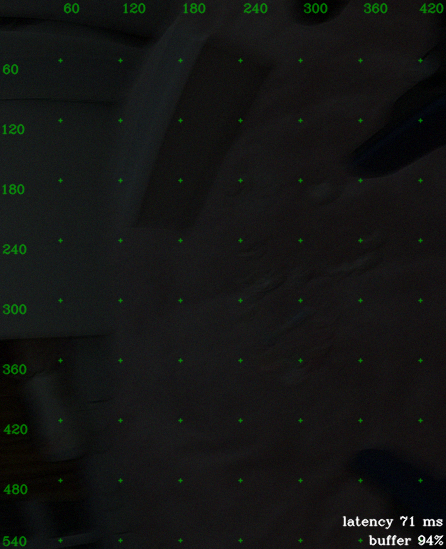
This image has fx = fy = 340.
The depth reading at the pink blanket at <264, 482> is 29 centimetres.
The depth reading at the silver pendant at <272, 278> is 33 centimetres.
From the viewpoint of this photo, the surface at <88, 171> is 149 centimetres away.
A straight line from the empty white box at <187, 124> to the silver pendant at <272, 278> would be 22 centimetres long.
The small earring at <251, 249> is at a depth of 36 centimetres.
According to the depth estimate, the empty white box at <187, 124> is 39 centimetres from the camera.
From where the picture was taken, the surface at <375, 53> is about 24 centimetres away.
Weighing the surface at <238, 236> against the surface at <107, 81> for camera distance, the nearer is the surface at <238, 236>.
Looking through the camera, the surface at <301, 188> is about 31 centimetres away.
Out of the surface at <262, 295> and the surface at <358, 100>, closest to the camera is the surface at <358, 100>.
